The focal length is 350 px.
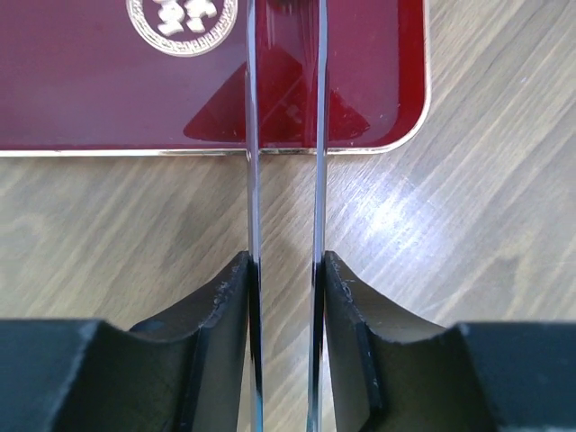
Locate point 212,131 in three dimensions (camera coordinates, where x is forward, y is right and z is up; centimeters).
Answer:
(18.0, -3.9, 4.4)

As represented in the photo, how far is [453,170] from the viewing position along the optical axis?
7.41 inches

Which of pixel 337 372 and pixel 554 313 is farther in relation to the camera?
pixel 554 313

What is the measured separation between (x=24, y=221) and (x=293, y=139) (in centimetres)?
14.4

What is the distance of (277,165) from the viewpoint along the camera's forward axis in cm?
18.4

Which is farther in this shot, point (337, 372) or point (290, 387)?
point (290, 387)

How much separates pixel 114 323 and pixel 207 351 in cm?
13.4

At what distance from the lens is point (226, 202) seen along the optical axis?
0.183m

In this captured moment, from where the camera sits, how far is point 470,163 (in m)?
0.189

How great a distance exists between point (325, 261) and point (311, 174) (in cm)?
6.0

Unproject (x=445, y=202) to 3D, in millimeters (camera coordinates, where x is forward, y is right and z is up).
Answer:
(188, 84, 9)

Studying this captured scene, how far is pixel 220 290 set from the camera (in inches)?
4.01

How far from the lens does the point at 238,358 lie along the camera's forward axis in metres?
0.111

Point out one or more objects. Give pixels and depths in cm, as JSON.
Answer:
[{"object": "red tray", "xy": [90, 81], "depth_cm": 17.8}]

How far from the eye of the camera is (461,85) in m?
0.189

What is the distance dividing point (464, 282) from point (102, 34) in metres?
0.230

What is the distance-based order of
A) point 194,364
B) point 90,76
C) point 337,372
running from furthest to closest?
1. point 90,76
2. point 337,372
3. point 194,364

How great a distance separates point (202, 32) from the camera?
18.0cm
